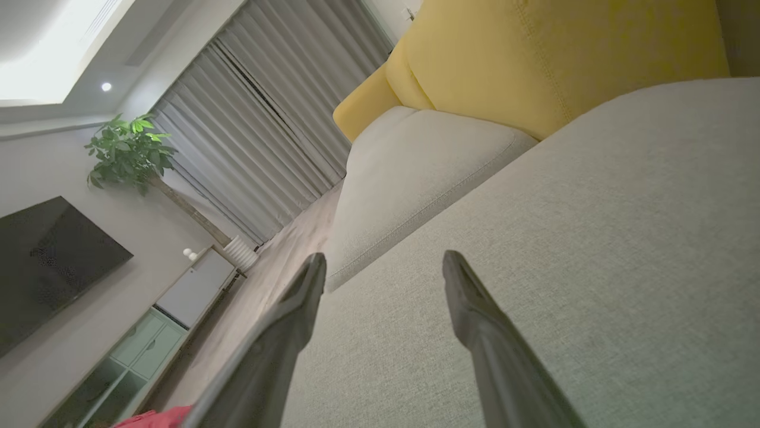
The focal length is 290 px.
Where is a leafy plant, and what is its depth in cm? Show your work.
Pixel: (127, 151)
Edges: (94, 185), (158, 131)
Span in the image = √((158 − 94)² + (185 − 131)²) = 84 px
Physical span ≈ 76.1 cm
Distance = focal length × physical span / span in the image = 290 × 76.1 / 84 = 262.7 cm
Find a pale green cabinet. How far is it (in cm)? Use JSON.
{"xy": [155, 332], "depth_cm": 199.2}
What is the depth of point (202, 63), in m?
3.12
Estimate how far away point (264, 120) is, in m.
3.38
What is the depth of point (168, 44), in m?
2.96
